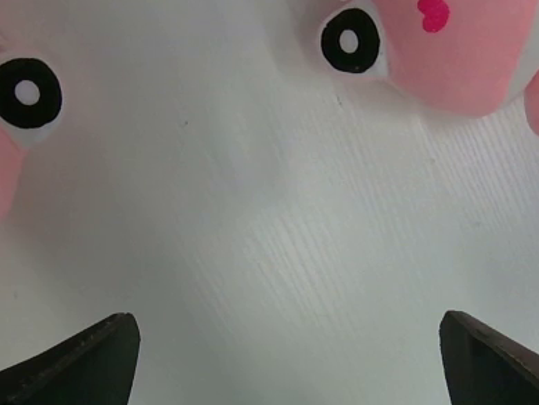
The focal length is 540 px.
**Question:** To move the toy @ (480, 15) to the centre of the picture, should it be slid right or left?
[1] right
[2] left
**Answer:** 2

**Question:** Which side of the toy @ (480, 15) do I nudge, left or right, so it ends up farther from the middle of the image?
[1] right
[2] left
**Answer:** 2

